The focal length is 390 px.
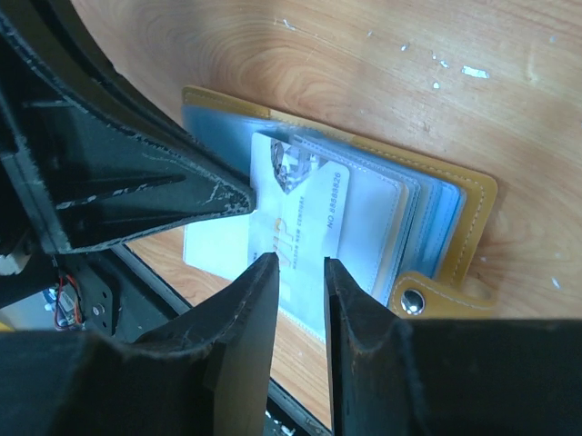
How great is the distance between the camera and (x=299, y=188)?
0.561ft

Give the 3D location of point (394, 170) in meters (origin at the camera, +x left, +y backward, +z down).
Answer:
(-0.039, -0.146, -0.018)

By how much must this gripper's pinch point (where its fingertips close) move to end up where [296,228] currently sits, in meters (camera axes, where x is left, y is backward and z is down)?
(0.001, -0.029, -0.012)

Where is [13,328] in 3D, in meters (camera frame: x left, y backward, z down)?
(0.390, -0.571, 0.156)

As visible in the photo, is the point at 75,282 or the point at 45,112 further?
the point at 75,282

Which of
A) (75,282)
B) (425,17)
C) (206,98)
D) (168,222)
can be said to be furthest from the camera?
(75,282)

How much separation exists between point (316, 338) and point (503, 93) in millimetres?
153

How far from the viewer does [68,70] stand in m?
0.132

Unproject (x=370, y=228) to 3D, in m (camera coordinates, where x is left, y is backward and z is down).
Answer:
(-0.032, -0.154, 0.004)

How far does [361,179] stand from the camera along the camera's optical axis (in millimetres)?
151

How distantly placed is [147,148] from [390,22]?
0.103 meters

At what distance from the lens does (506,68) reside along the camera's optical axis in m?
0.120

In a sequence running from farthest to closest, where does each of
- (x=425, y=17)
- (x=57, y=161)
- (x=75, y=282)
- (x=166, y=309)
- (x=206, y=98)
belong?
(x=75, y=282) → (x=166, y=309) → (x=206, y=98) → (x=57, y=161) → (x=425, y=17)

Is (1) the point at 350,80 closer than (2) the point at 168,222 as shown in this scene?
Yes

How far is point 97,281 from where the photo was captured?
0.344 meters

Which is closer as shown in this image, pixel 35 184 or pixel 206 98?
pixel 35 184

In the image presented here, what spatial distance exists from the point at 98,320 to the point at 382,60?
1.144ft

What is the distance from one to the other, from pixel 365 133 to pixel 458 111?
0.038m

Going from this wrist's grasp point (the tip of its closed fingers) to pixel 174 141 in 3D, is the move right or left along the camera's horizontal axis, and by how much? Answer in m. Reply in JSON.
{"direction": "left", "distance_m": 0.051}

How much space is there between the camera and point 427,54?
0.437 ft

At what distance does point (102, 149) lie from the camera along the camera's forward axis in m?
0.154

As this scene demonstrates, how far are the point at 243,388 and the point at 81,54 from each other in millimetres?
134

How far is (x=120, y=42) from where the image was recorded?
23.4 centimetres

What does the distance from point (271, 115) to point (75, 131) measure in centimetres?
7.9

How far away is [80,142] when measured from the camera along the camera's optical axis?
0.150m

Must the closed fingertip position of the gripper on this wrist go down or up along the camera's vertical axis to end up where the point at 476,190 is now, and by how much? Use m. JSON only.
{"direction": "up", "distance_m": 0.027}

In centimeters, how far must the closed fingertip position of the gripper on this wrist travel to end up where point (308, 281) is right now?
3.7
